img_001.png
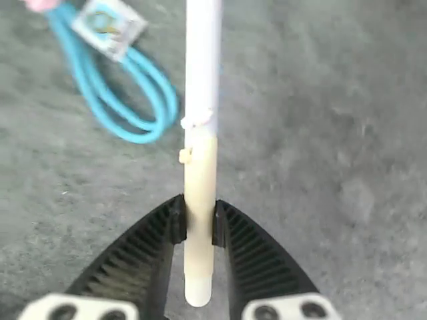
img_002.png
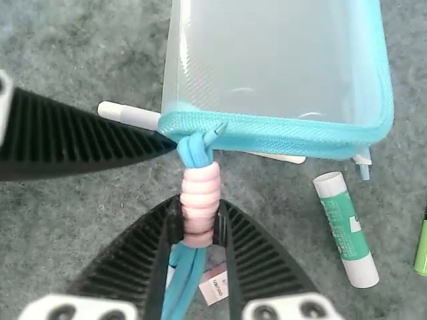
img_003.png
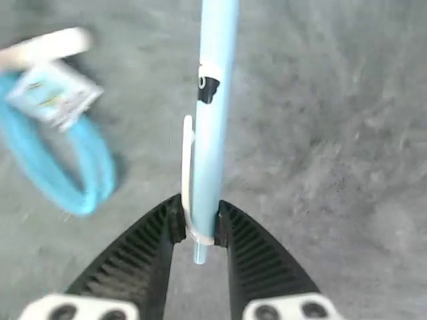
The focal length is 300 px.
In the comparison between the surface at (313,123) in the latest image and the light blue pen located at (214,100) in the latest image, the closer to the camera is the light blue pen located at (214,100) in the latest image.
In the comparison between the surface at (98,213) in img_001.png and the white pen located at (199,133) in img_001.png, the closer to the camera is the white pen located at (199,133) in img_001.png.
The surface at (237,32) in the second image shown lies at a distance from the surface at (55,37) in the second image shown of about 4.8 inches.
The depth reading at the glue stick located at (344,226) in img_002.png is 8.0 inches.
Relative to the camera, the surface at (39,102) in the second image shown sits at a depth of 3.2 inches.
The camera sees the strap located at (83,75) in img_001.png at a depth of 7.0 inches.
